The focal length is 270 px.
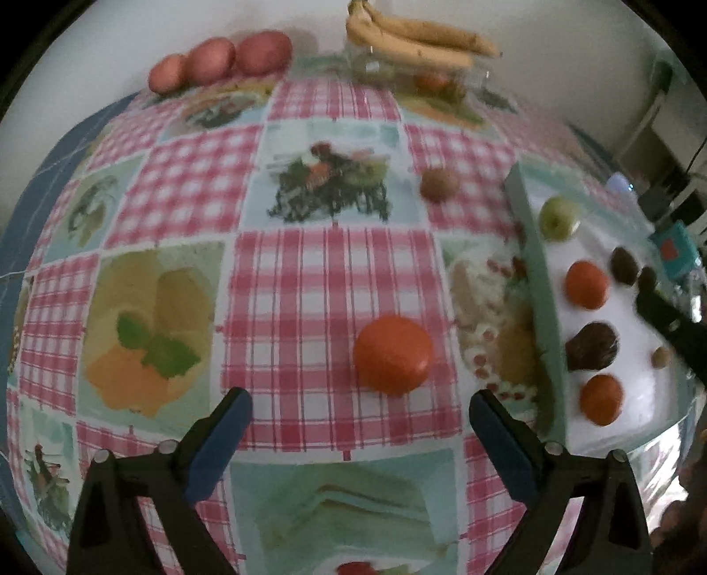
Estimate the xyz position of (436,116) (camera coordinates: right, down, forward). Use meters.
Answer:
(0.081, -0.201, 0.220)

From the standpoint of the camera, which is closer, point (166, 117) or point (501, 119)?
point (166, 117)

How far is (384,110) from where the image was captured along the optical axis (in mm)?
213

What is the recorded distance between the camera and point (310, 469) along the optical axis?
0.371 feet

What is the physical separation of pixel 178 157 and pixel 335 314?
8.10 inches

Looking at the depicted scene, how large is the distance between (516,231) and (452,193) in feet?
0.200

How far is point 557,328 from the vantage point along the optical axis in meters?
0.123

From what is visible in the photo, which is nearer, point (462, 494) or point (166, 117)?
point (462, 494)

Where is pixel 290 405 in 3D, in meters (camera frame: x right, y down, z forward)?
(-0.033, 0.046, 0.123)

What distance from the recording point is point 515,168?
0.571 ft

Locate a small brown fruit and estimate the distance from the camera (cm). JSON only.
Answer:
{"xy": [439, 185], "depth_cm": 16.8}

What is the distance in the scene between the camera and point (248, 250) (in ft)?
0.492

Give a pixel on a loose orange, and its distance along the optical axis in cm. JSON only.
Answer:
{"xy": [393, 361], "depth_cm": 11.1}

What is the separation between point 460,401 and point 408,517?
0.069 meters

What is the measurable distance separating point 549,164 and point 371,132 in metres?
0.214

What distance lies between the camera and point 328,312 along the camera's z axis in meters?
0.142

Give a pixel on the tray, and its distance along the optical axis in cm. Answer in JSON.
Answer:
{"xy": [537, 283], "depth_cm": 14.8}

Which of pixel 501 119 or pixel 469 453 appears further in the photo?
pixel 501 119

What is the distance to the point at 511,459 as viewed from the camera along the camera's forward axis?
0.069 metres

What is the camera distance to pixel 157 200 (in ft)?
0.516
